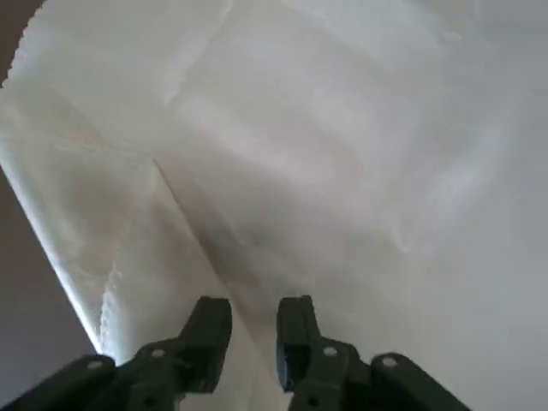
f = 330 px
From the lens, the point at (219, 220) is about 8 in away.
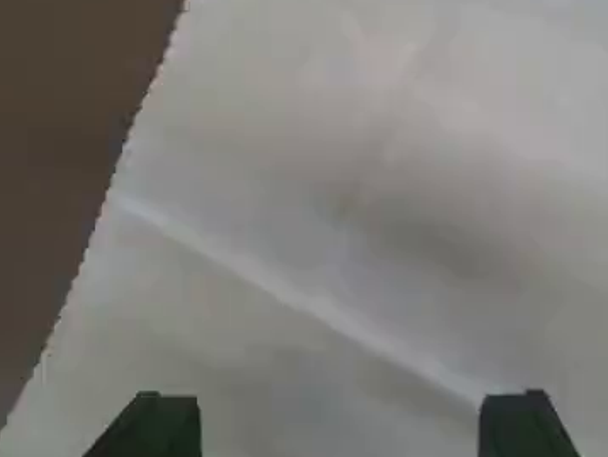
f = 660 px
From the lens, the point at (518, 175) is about 8 in away.
